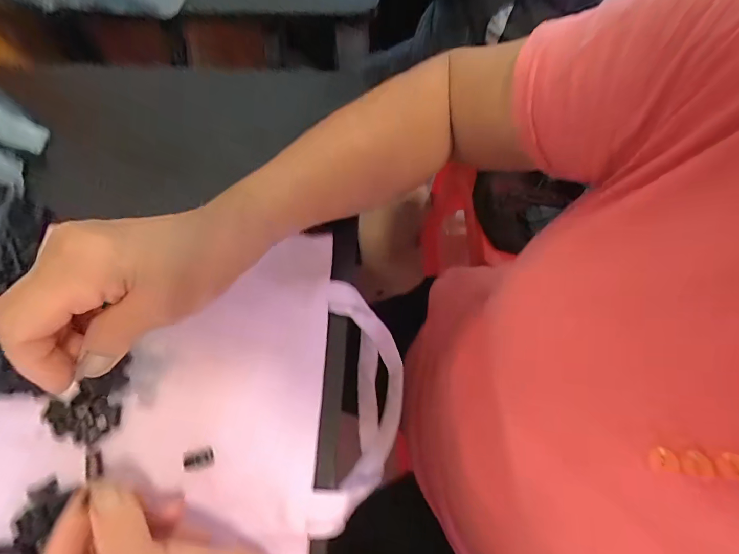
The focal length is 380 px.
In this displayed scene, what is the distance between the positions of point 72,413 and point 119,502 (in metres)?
0.100

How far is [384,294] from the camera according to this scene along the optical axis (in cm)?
109.6

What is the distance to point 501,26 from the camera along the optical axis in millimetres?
682

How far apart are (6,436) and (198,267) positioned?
21.5 cm

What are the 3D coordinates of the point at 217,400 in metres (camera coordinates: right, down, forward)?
(-0.111, 0.090, 0.278)

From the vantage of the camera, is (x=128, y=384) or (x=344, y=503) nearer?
(x=344, y=503)

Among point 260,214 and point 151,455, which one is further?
point 151,455

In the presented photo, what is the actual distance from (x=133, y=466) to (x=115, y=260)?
0.172 m

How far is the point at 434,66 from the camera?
30.7 centimetres

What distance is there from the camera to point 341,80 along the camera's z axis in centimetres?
40.1

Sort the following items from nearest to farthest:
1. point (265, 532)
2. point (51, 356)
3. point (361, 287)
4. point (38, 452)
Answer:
1. point (51, 356)
2. point (265, 532)
3. point (38, 452)
4. point (361, 287)

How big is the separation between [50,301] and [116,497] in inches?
4.79

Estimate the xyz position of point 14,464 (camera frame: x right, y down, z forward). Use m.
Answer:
(-0.247, 0.131, 0.266)

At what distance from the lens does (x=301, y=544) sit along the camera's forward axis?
24.5 centimetres

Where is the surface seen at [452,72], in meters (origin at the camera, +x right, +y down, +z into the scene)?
(0.065, -0.160, 0.300)

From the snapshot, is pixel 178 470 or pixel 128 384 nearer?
pixel 178 470

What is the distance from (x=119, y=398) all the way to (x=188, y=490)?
0.088 metres

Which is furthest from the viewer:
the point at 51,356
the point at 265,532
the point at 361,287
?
the point at 361,287

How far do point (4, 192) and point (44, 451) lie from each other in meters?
0.230

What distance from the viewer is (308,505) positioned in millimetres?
252

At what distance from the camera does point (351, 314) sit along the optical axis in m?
0.302

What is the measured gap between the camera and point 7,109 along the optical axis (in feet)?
1.189

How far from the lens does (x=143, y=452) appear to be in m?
0.270
